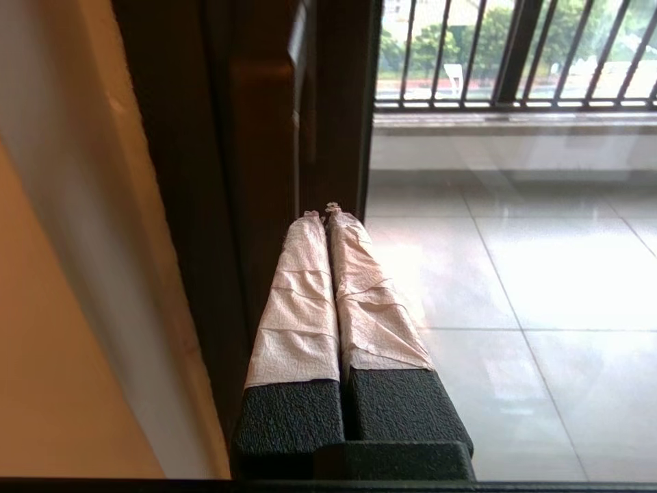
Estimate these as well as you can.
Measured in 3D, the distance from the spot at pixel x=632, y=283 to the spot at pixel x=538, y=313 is 0.41 meters.
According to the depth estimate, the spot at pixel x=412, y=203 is 2.06 meters from the camera.
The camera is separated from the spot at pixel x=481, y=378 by 1.34 meters.
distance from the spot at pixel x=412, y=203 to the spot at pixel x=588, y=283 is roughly 0.75 meters
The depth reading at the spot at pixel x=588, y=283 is 1.68 meters.
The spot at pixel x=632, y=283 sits 1.68 meters from the camera.
